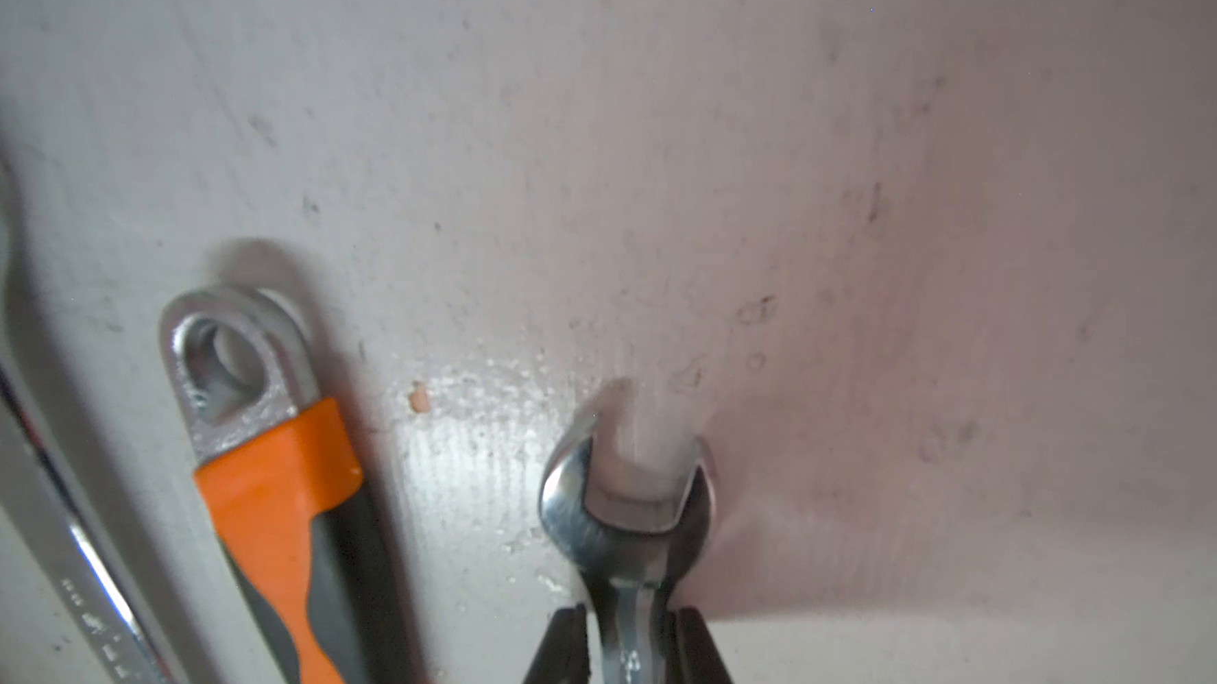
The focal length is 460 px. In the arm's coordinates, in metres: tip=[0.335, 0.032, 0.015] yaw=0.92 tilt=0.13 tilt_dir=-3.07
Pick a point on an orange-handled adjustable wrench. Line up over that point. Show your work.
Orange-handled adjustable wrench: at (299, 567)
Spot straight below the gripper: (642, 636)
Error right in the picture ≈ -0.065 m
Error up in the picture ≈ 0.017 m
Picture right, in the arm's axes = (cos(yaw), sin(yaw)) = (cos(0.92), sin(0.92)) = (0.606, 0.796)
Picture up, in the arm's axes = (-sin(yaw), cos(yaw)) = (-0.796, 0.606)
Move = error right × picture right + error up × picture up = -0.065 × (0.606, 0.796) + 0.017 × (-0.796, 0.606) = (-0.053, -0.041) m
Goal = tip + move = (0.335, 0.032) + (-0.053, -0.041) = (0.282, -0.009) m
Length of the move = √((-0.053)² + (-0.041)²) = 0.067 m
Already lined up (within 0.02 m)? 0.067 ≥ 0.02, so no
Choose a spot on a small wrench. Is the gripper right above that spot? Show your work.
Small wrench: at (627, 506)
Spot straight below the gripper: (642, 636)
Error right in the picture ≈ -0.003 m
Error up in the picture ≈ 0.029 m
Picture right, in the arm's axes = (cos(yaw), sin(yaw)) = (cos(0.92), sin(0.92)) = (0.606, 0.796)
Picture up, in the arm's axes = (-sin(yaw), cos(yaw)) = (-0.796, 0.606)
Move = error right × picture right + error up × picture up = -0.003 × (0.606, 0.796) + 0.029 × (-0.796, 0.606) = (-0.025, 0.015) m
Goal = tip + move = (0.335, 0.032) + (-0.025, 0.015) = (0.310, 0.047) m
Length of the move = √((-0.025)² + 0.015²) = 0.029 m
Lined up (within 0.02 m)? 0.029 ≥ 0.02, so no
